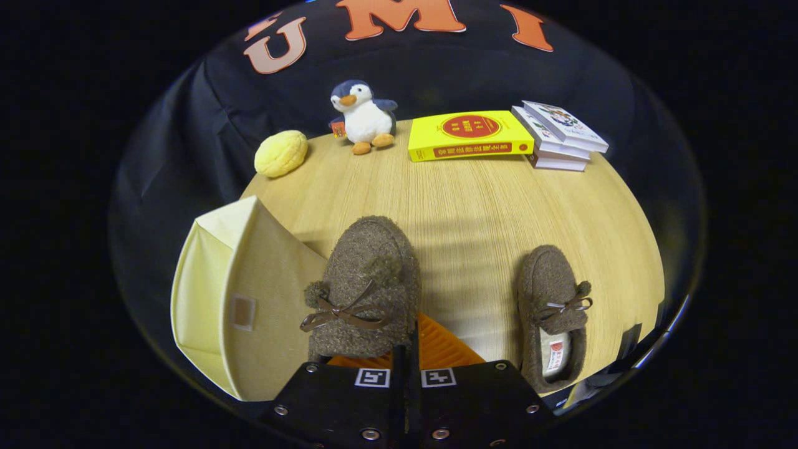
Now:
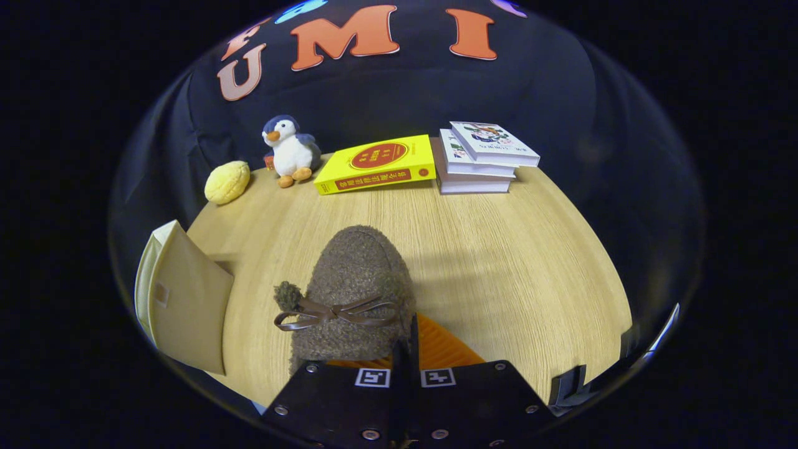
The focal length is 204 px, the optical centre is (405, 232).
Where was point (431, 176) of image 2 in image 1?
[529, 151]
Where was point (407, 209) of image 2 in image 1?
[512, 180]
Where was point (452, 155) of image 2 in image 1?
[541, 134]
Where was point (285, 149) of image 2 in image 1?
[361, 114]
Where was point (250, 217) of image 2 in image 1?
[325, 186]
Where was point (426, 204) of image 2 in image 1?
[526, 176]
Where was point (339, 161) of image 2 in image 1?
[426, 128]
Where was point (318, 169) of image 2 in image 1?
[397, 136]
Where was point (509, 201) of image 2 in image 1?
[585, 179]
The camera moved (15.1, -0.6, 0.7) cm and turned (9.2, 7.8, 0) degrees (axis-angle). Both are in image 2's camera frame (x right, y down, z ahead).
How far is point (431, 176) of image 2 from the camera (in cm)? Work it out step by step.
In image 1: (529, 151)
Lens distortion: too large to triangulate
Depth by eye ≈ 38.1 cm
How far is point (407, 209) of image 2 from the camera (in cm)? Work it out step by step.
In image 1: (512, 180)
Lens distortion: too large to triangulate
Depth by eye ≈ 37.4 cm
